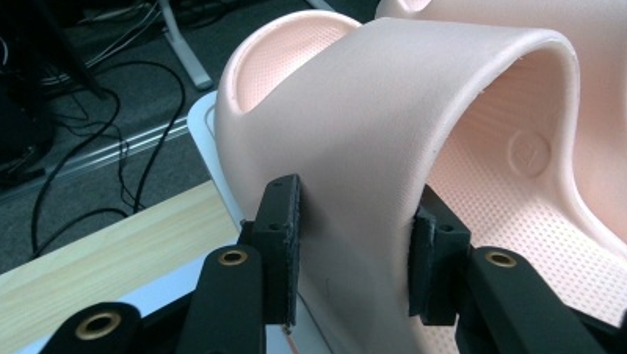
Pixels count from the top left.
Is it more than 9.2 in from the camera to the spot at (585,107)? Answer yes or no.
no
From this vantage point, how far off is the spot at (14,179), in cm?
115.9 cm
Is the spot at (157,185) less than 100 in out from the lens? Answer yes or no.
yes
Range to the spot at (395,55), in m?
0.093 m
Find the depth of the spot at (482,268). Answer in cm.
6.6 cm
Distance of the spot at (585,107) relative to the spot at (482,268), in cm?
9.5 cm
